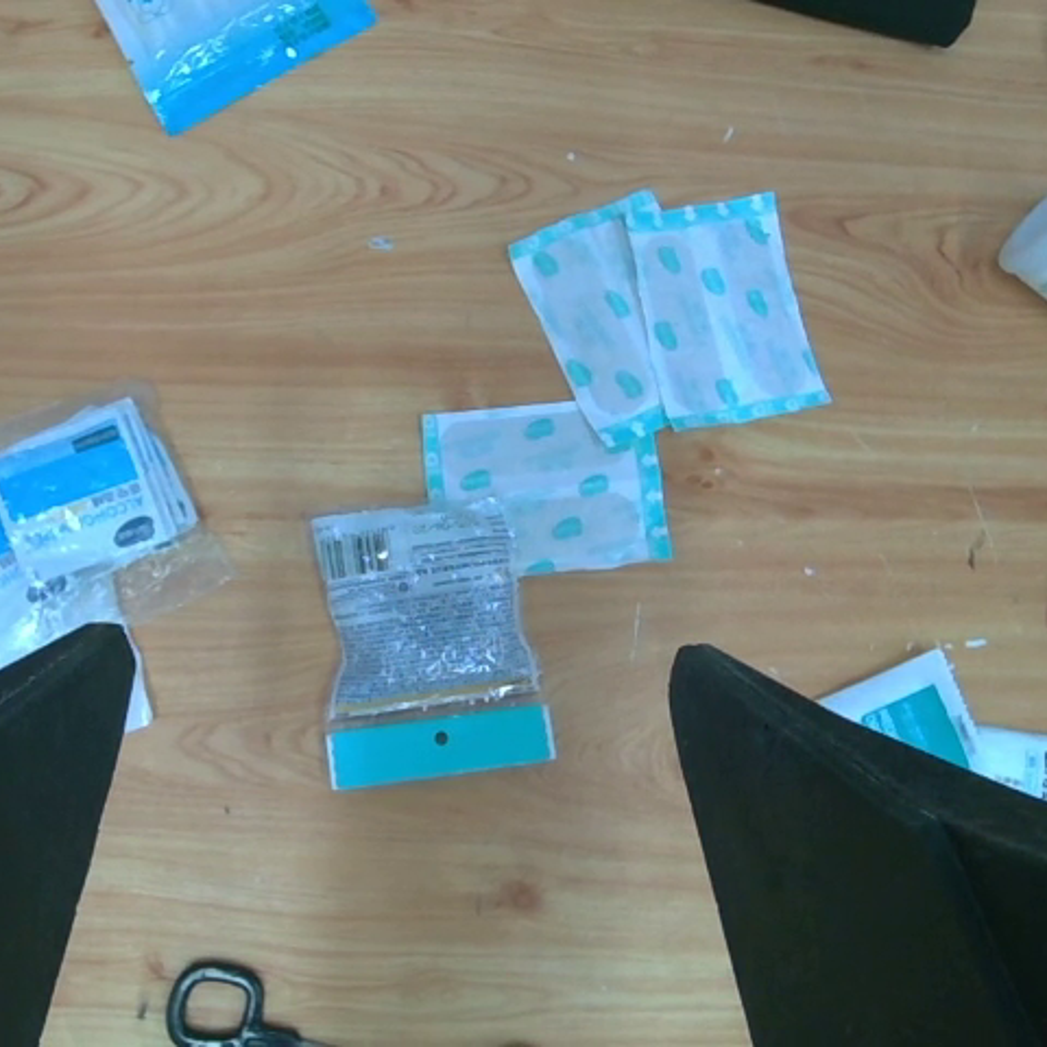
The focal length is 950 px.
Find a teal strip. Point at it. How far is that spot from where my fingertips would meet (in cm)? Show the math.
Where the fingertips would meet: at (395, 651), depth: about 14.9 cm
Teal strip: at (489, 740), depth: about 33.4 cm
Ahead = object depth - fingertip depth = 33.4 - 14.9 = 18.5 cm
Right of the fingertips: about 3.2 cm
Down from the fingertips: about 5.5 cm
Straight-line distance = sqrt(ahead^2 + right^2 + down^2) = sqrt(18.5^2 + 3.2^2 + 5.5^2) = 19.6 cm
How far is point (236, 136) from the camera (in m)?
0.358
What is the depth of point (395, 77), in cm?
36.4
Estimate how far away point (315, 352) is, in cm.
35.3
